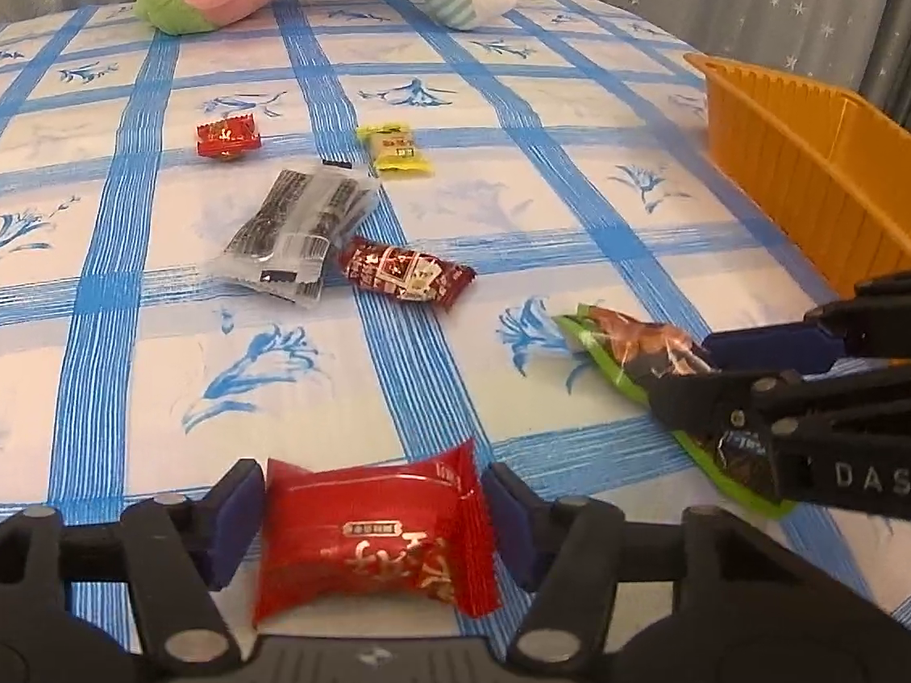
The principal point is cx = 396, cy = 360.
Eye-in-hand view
If the camera's axes are x right, y down, z forward, what are the coordinates of the red foil snack packet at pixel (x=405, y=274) relative to the camera, in cm?

[1.2, -2.0, 22.9]

Along the camera axes (x right, y down, z forward), how far is the small red candy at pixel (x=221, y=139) from the camera in each direction? Give signed values in cm.

[-7.9, -9.8, 29.7]

